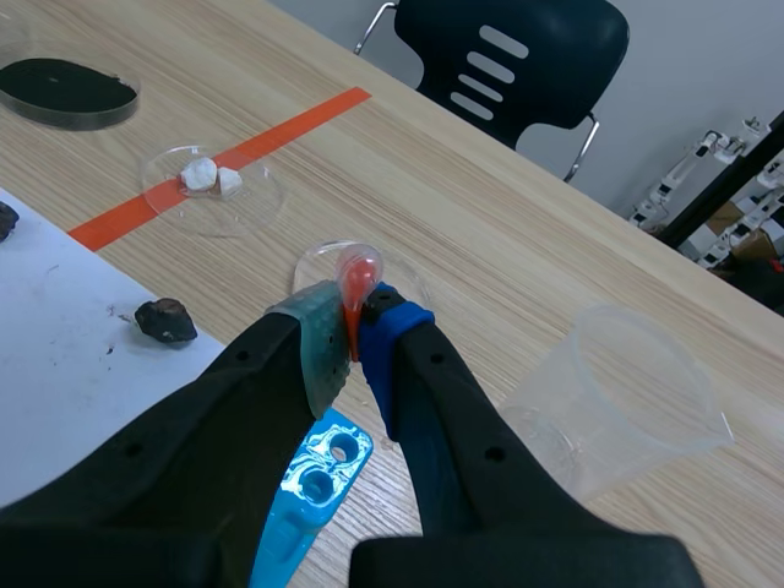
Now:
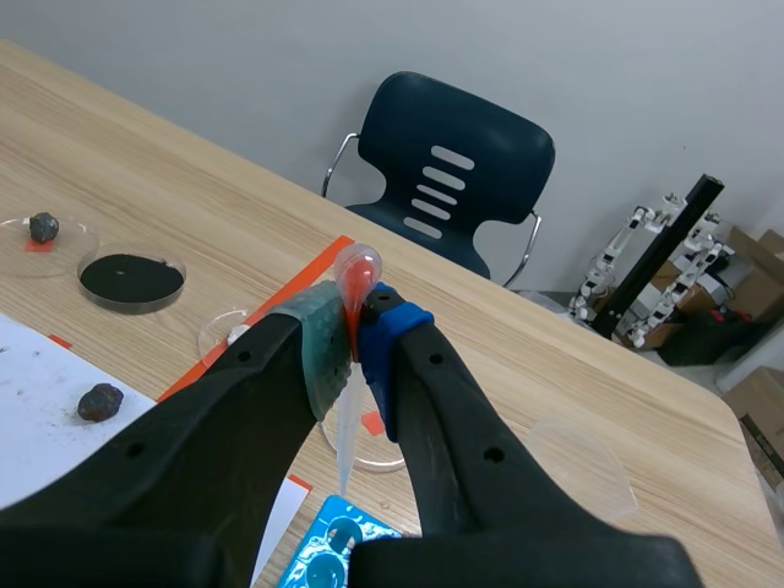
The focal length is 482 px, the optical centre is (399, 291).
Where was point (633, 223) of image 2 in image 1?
[702, 150]
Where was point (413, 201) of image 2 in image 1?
[452, 94]
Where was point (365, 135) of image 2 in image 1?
[404, 6]
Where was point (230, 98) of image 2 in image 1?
out of view
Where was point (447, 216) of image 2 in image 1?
[490, 115]
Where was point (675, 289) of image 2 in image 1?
[735, 231]
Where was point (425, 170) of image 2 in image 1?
[470, 56]
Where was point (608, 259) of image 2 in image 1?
[664, 190]
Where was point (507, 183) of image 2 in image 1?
[565, 76]
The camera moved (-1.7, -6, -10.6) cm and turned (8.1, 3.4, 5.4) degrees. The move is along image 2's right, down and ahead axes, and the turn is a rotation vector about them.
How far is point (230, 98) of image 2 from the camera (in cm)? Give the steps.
Same point in image 1: out of view, so can't triangulate
Depth ≈ 116.1 cm
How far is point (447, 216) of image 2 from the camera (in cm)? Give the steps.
Same point in image 1: (490, 115)
Lens distortion: small
Corrected for the turn = (490, 115) rotated by (-8.1, -3.4, -5.4) degrees = (445, 184)
Parallax in y = 184 − 216 = -32 px
Pixels from centre = 184 − 291 = -107 px
Depth = (focal length × move down − pixels from centre × move ahead) ÷ parallax = (482 × (-6) − (-107) × (-10.6)) ÷ (-32) = (-2892 − 1134.2) ÷ (-32) = -4026.2 ÷ (-32) = 125.8 cm
